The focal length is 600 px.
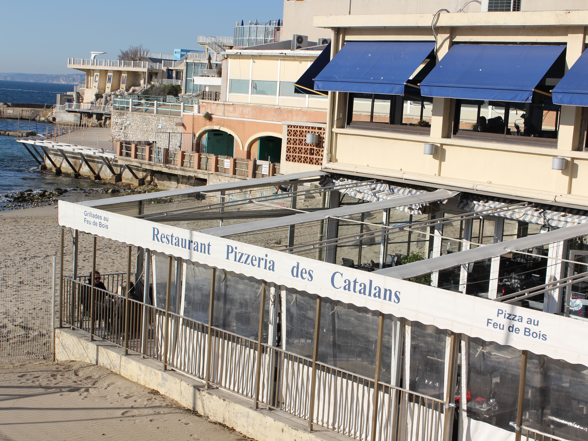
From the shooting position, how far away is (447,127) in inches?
462

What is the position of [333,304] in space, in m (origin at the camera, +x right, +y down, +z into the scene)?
(0.53, 1.12, 8.03)

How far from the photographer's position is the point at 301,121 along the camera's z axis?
2414 cm

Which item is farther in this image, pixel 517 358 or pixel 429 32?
pixel 429 32

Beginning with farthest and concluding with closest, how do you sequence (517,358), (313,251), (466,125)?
(313,251)
(466,125)
(517,358)

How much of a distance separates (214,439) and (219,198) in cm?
2046

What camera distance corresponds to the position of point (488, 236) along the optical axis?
12.3m

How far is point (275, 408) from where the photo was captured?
872cm

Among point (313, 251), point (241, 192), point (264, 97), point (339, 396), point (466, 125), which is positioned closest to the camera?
point (339, 396)

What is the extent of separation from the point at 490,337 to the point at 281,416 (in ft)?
11.5

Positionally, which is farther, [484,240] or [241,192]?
[241,192]

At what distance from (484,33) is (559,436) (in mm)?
7514

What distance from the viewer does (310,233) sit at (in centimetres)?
2042

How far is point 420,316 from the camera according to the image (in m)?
6.72

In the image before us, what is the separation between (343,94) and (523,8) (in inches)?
286

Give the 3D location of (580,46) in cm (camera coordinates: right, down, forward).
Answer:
(479, -291, 998)

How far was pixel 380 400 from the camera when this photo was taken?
25.5 ft

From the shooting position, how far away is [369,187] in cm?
1277

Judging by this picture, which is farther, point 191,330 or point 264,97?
point 264,97

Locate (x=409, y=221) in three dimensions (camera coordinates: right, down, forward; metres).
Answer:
(2.64, 0.02, 13.75)

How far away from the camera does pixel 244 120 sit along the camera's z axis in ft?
120

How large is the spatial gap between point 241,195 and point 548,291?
1824 cm

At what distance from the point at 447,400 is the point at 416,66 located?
22.3 feet
